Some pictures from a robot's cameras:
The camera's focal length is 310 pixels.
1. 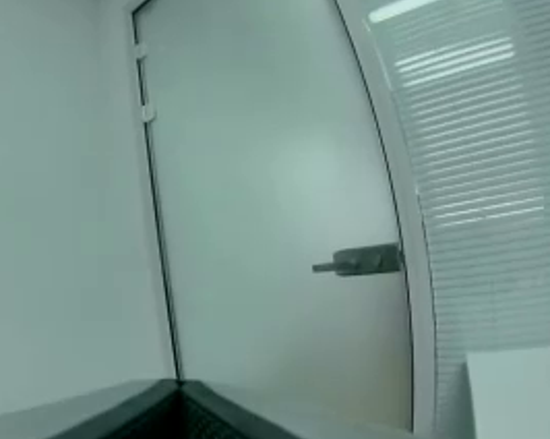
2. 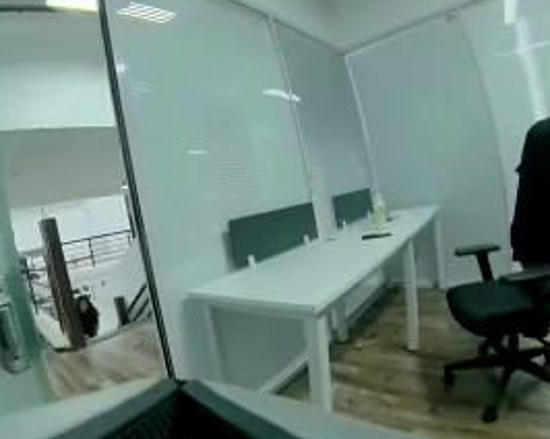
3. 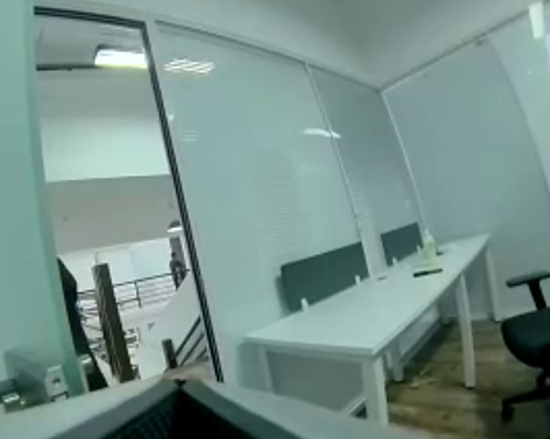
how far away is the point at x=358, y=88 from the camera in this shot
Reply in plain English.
It's about 105.6 inches away.
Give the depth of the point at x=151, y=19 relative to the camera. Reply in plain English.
Approximately 50.7 inches.
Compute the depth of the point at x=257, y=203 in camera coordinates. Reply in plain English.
That's 59.3 inches.
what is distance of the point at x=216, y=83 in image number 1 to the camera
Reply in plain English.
That's 41.5 inches.
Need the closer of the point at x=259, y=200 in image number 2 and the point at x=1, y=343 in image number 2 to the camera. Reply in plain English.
It looks like the point at x=1, y=343 in image number 2 is nearer.
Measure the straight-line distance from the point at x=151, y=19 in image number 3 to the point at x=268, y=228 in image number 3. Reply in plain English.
I get 46.6 inches.
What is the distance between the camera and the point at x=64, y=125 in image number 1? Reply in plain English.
The depth is 42.3 inches.
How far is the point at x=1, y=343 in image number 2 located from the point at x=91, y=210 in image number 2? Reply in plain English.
approx 128.3 inches
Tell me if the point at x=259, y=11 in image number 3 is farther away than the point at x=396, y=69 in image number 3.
No.
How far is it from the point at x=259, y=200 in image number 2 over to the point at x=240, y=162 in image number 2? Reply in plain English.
It's about 8.7 inches.
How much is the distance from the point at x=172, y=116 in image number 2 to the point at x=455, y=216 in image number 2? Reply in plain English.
I get 95.0 inches.
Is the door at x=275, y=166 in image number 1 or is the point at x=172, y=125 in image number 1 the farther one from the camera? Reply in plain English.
It's the point at x=172, y=125 in image number 1.
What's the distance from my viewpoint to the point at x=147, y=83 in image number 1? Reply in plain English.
Estimated at 47.9 inches.
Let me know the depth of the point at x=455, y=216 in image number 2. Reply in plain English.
The depth is 102.5 inches.
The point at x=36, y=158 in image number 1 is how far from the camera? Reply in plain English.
The depth is 37.0 inches.
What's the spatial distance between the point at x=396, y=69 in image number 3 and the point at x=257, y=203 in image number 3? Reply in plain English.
About 88.1 inches, straight-line.
